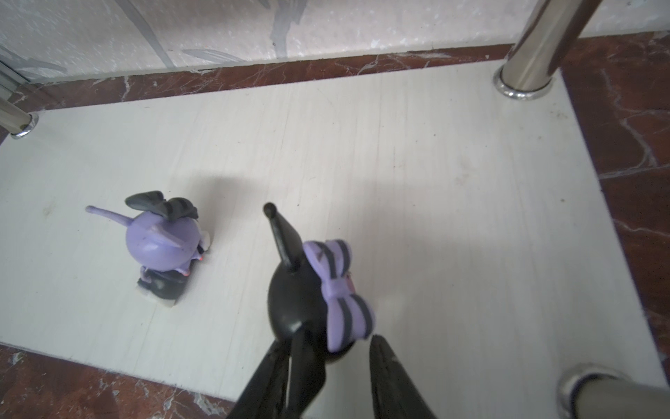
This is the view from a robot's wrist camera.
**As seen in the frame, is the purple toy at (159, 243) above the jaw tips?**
yes

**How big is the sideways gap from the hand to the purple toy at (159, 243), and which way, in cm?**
left: 8.6

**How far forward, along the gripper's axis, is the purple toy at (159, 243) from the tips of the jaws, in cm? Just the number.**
3.6

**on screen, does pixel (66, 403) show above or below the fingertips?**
below

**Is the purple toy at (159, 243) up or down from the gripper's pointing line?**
up

